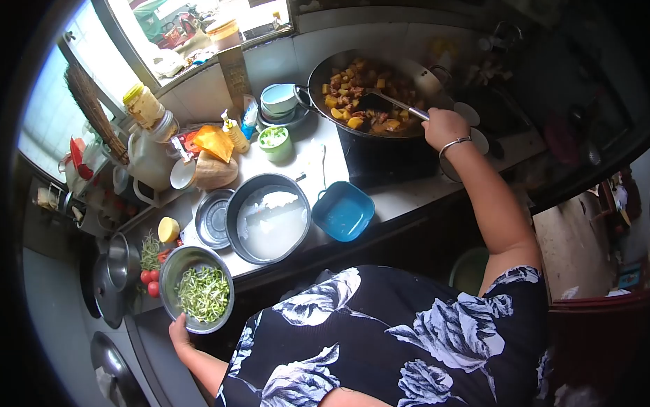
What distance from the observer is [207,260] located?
1.636 ft

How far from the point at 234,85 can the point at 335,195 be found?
524mm

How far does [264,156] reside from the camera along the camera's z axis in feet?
2.434

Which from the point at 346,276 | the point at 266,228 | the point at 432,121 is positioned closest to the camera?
the point at 346,276

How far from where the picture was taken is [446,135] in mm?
319

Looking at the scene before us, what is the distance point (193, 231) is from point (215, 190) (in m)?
0.168

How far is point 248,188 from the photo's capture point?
1.892 feet

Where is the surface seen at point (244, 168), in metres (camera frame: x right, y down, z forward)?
(-0.291, -0.126, 0.733)

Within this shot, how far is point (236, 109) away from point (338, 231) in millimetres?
584

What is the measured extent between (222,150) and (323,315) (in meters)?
0.595

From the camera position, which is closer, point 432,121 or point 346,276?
point 346,276

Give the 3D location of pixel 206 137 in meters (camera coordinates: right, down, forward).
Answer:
(-0.384, -0.212, 0.597)

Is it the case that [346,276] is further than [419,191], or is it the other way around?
[419,191]

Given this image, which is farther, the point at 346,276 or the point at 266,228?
the point at 266,228

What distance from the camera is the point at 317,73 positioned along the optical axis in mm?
530

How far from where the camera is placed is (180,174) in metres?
0.681

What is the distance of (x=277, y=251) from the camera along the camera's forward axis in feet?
1.820

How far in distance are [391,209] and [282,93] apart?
21.34 inches

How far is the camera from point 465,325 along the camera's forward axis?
159 millimetres

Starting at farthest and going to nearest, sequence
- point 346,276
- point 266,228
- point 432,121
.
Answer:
1. point 266,228
2. point 432,121
3. point 346,276

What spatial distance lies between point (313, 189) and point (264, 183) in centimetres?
15.5

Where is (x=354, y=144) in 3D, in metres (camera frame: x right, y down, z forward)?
(0.084, -0.174, 0.612)

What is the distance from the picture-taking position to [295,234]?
566 mm
